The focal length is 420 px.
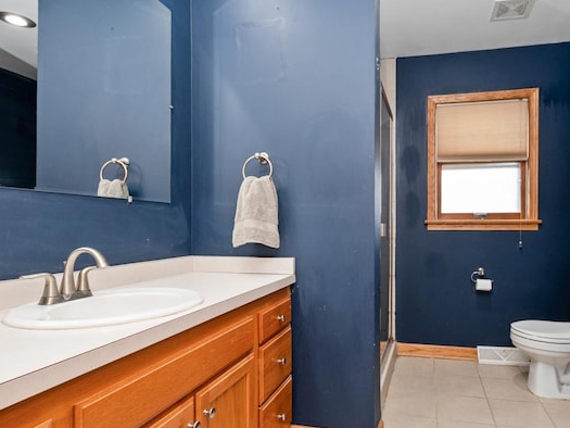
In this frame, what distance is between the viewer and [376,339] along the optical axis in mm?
1926

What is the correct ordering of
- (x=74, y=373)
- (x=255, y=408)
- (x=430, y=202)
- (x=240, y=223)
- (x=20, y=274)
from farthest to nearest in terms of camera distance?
1. (x=430, y=202)
2. (x=240, y=223)
3. (x=255, y=408)
4. (x=20, y=274)
5. (x=74, y=373)

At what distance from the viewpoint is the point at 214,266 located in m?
2.08

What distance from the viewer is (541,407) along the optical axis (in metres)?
2.36

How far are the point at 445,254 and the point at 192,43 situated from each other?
2405mm

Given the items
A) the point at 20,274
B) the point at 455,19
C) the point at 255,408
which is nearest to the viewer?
the point at 20,274

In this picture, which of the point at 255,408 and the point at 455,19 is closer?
the point at 255,408

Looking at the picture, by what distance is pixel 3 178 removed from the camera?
1222 millimetres

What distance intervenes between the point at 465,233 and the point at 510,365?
1.03 m

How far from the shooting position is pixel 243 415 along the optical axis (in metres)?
1.44

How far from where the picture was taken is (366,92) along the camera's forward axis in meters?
1.87

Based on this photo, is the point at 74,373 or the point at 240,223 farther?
the point at 240,223

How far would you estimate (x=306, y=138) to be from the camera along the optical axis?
1.96m

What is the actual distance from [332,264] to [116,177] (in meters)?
1.00

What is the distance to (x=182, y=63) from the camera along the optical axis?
81.5 inches

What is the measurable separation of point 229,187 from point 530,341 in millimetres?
2065

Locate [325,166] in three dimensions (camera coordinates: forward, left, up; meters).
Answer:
(1.93, -0.19, 0.22)

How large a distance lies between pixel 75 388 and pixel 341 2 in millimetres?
1837

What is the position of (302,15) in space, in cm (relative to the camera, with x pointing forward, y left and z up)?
(197, -8, 94)

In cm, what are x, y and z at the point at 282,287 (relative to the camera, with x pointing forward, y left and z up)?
(184, 1, -32)

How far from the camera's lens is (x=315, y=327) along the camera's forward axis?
195 centimetres

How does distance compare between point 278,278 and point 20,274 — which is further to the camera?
point 278,278

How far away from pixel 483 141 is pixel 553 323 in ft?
4.66
